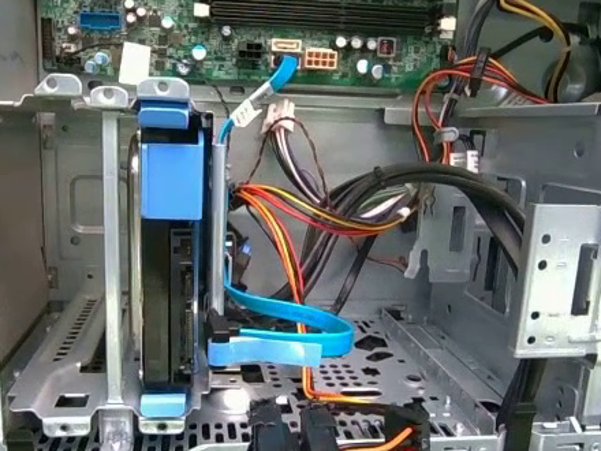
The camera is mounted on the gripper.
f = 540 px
[INFO] the metal rack at pixel [81, 308] vs the disk at pixel [165, 267] depth delta (mm): 115
[INFO] closer to camera (pixel [445, 36] vs pixel [277, 306]): pixel [277, 306]
[INFO] depth reading for pixel [242, 305] (mm): 264
[INFO] lens-to-pixel [238, 295] distance (mm): 256
[INFO] nearer of pixel [294, 167] and pixel [387, 305]: pixel [294, 167]
